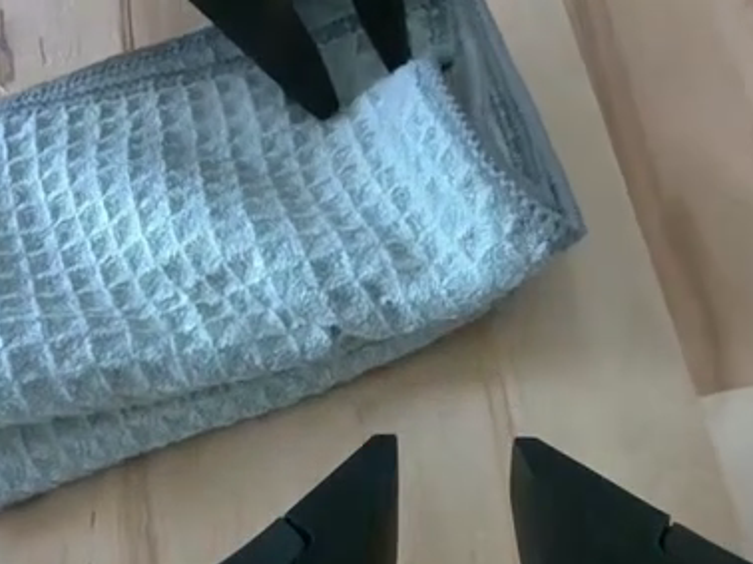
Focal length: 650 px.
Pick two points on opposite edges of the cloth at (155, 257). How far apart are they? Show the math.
Physical size ≈ 9.2 cm
Edges: (87, 69), (217, 425)
Apparent size = √((217 - 87)² + (425 - 69)²) = 379 px
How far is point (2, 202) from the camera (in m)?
0.142
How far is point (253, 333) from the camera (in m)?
0.130
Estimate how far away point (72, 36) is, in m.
0.214
